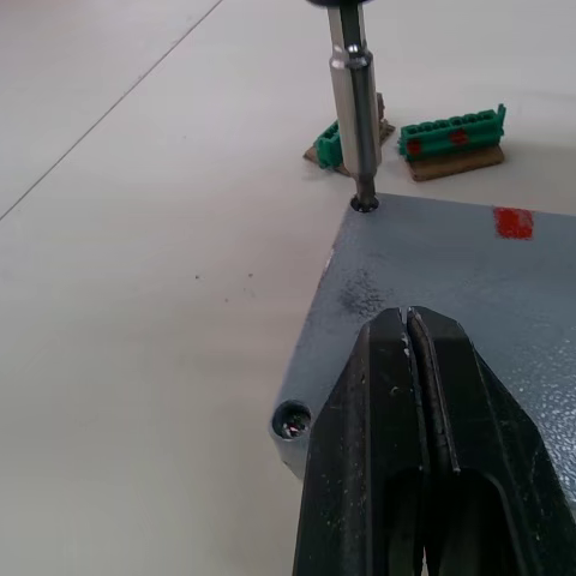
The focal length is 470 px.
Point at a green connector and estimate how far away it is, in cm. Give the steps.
Position in the image: (472, 131)
Opposite edges: (398, 147), (503, 123)
Size in pixels = √((503 - 398)² + (147 - 123)²) = 108 px
Physical size ≈ 4.8 cm
Depth = focal length × physical size / size in pixels = 470 × 4.8 / 108 = 20.9 cm
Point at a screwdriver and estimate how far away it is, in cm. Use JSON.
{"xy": [352, 71], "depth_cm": 9.5}
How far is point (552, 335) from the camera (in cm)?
10.1
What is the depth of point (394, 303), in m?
0.106
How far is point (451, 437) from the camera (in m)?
0.061
